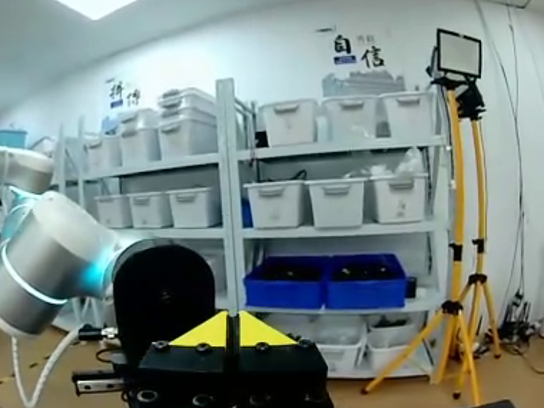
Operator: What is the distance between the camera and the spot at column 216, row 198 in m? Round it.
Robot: 1.8
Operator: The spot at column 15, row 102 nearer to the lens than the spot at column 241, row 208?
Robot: No
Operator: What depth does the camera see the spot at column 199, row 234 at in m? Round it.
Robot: 1.7
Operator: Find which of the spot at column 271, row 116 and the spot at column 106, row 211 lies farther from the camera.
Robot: spot at column 106, row 211
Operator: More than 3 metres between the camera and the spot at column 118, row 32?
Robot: No
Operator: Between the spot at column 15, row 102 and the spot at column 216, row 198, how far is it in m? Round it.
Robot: 3.6
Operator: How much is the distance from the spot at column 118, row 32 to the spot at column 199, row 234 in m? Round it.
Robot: 2.0
